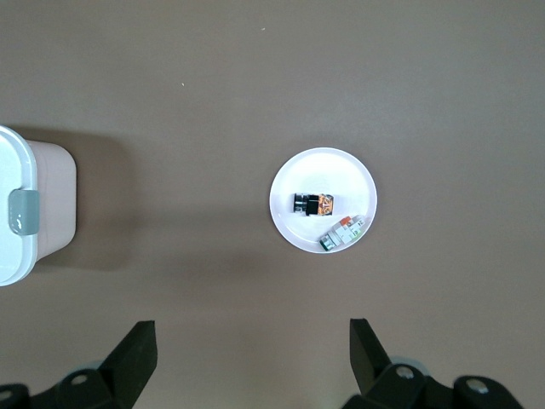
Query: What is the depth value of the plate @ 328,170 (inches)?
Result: 22.7 inches
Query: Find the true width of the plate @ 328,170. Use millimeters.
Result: 186 millimeters
